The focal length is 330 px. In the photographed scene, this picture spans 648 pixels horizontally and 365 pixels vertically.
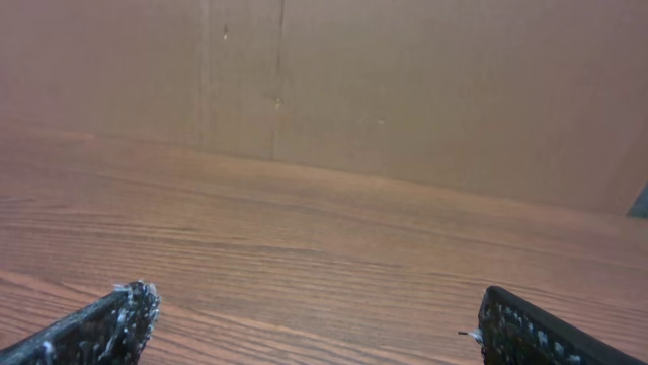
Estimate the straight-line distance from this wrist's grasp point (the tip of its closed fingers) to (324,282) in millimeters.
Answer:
279

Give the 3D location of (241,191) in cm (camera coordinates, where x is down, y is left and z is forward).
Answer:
(1.7, 12.8, 53.1)

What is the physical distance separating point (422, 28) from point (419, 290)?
0.40 m

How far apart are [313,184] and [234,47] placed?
0.28 metres

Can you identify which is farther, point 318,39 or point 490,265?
point 318,39

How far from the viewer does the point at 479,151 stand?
0.59 meters

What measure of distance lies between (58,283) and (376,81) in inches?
20.16

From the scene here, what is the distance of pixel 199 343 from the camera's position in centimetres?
28.2

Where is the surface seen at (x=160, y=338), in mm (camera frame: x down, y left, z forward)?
(136, 139, 282)

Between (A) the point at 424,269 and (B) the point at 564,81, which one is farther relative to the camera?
(B) the point at 564,81

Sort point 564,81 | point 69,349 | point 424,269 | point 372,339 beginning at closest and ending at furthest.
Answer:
1. point 69,349
2. point 372,339
3. point 424,269
4. point 564,81

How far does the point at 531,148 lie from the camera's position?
1.893 ft

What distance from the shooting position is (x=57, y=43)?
0.62m

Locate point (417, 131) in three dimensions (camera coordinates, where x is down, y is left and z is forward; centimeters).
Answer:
(-8.9, -17.4, 59.3)

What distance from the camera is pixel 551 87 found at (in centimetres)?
53.3

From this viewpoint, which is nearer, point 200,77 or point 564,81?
point 564,81

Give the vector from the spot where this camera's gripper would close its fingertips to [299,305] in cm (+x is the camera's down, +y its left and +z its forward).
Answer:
(9.0, 2.2, 23.4)

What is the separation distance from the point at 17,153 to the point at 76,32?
9.59 inches

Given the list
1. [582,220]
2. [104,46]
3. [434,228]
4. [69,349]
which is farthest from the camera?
[104,46]

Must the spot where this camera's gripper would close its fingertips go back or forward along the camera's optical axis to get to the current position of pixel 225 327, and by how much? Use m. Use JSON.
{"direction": "forward", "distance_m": 0.203}

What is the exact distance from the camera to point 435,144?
598 millimetres

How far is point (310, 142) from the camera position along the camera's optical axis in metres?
0.63

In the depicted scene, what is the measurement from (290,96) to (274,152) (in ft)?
0.38

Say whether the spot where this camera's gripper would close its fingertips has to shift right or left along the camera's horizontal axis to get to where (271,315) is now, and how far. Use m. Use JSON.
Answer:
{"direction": "left", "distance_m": 0.047}

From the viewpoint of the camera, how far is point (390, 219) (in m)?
0.50

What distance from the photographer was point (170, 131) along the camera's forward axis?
2.175 feet

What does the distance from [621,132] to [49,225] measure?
0.86 m
